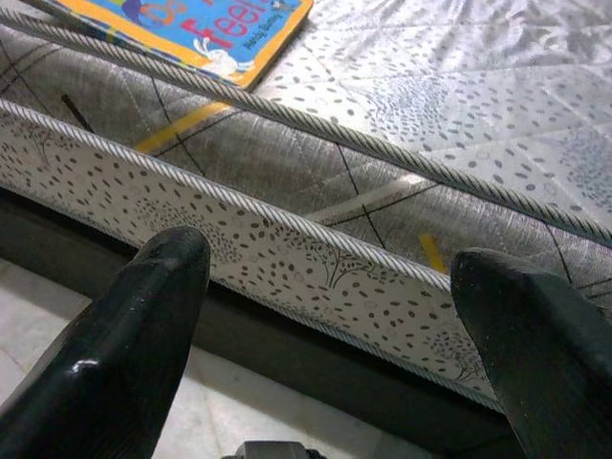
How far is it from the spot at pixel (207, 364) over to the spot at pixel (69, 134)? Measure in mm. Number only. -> 356
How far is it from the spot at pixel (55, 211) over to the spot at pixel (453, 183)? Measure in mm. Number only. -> 410
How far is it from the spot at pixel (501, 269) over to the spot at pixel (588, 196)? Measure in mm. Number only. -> 245
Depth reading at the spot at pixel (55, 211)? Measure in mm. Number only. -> 425
